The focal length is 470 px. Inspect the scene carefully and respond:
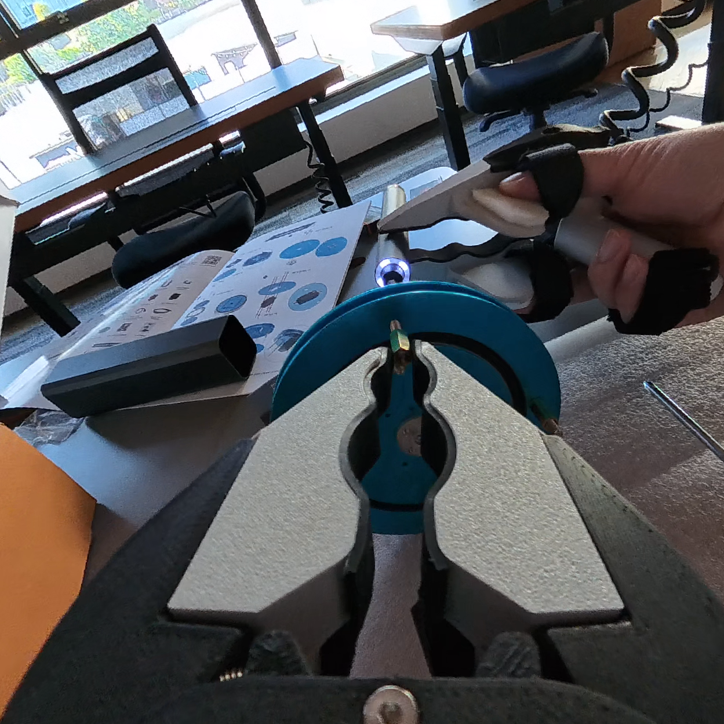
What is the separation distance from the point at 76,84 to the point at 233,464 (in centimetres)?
218.2

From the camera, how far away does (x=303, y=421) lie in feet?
0.33

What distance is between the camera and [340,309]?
16.2 cm

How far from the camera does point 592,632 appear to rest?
0.06m

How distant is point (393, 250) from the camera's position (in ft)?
0.76

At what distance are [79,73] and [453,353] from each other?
213.5cm

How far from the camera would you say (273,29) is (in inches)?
118.81

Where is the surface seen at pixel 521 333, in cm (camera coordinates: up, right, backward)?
(1.0, 6.0, -16.8)

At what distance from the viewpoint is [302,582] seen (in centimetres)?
6.7

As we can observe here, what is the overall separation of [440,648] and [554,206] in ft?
0.67

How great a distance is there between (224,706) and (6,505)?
28.6 cm

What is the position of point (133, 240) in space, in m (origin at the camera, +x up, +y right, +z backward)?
(0.438, -0.826, -1.854)

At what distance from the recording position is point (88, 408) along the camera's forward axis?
437 millimetres

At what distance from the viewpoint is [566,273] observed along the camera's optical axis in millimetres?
241

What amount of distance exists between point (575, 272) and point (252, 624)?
24.2cm

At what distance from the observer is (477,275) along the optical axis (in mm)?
251

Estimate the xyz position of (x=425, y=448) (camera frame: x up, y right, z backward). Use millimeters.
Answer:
(-20, 16, -107)
